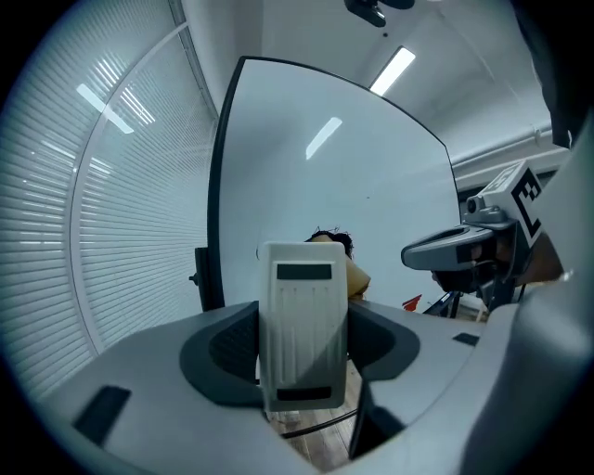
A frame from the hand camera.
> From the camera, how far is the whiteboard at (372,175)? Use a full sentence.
The whiteboard at (372,175) has a depth from the camera of 34.6 cm.
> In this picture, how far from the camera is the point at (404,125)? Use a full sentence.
Measured from the camera, the point at (404,125) is 43.0 cm away.
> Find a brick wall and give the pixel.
I can't answer that: there isn't a brick wall in the photo.
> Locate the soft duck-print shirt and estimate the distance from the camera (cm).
I'd need a view that shows the soft duck-print shirt, and this one doesn't.
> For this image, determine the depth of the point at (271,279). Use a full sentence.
Along the camera's viewing axis, the point at (271,279) is 7.8 cm out.
